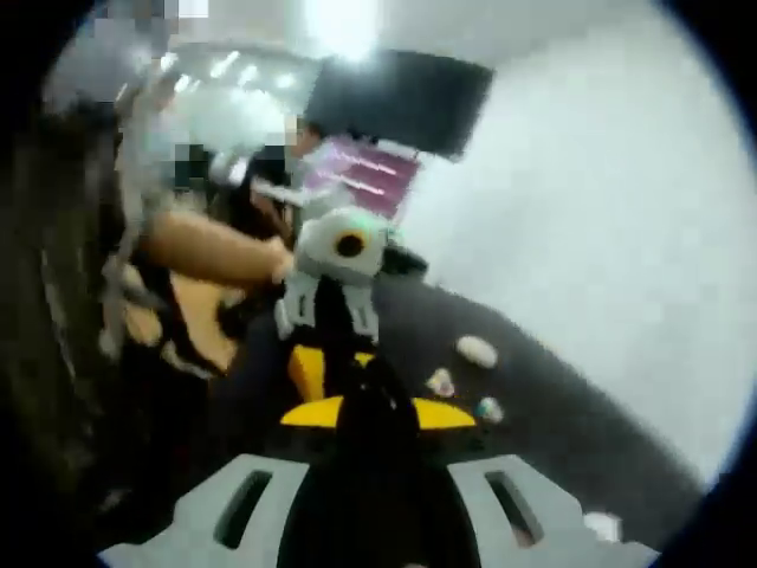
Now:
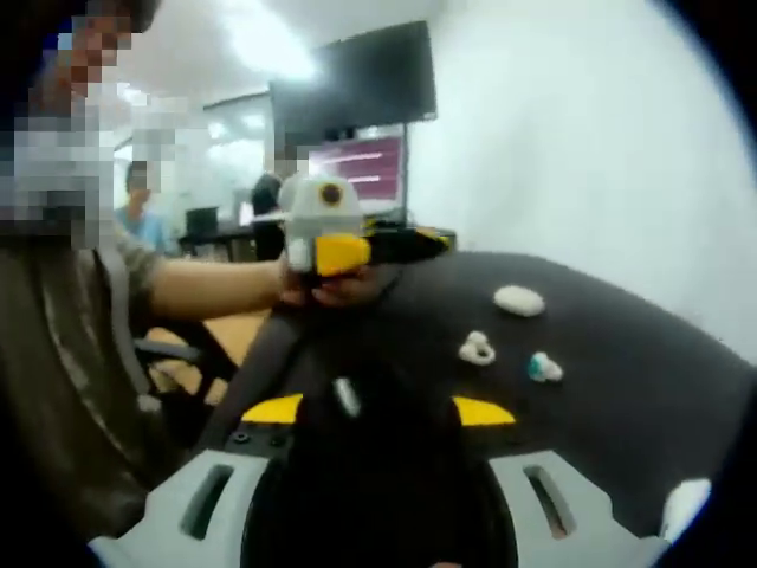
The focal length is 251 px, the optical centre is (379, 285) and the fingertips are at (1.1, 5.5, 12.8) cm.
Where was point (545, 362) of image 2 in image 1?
[491, 407]
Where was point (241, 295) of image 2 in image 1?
[231, 270]
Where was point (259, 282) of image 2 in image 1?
[248, 260]
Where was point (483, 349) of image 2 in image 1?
[446, 386]
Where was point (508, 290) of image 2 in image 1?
[468, 340]
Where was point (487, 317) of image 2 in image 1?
[450, 358]
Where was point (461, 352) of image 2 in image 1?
[428, 383]
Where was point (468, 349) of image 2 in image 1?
[434, 382]
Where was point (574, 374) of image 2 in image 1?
[512, 421]
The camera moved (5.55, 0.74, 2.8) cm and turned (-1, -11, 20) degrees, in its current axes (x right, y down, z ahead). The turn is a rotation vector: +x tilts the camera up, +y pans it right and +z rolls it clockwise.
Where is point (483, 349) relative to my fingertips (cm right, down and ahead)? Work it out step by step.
In image 1: (446, 386)
Lens distortion: small
With the camera's turn undone = (446, 386) rotated by (1, 11, -20) degrees = (533, 350)
Parallax in x = 533 - 483 = 50 px
Pixels from centre = 533 - 379 = 154 px
Depth = (focal length * move right - pixels from centre * move ahead) / parallax = (251 * 5.55 - 154 * 2.8) / 50 = (1393.05 - 431.2) / 50 = 961.85 / 50 = 19.2 cm
Right of the camera ~ 8.7 cm
Down from the camera ~ 5.4 cm
From the fingertips = (right, down, depth) - fingertips = (8.7, 5.4, 19.2) - (1.1, 5.5, 12.8) = (7.6, -0.1, 6.4) cm
Between the fingers? no
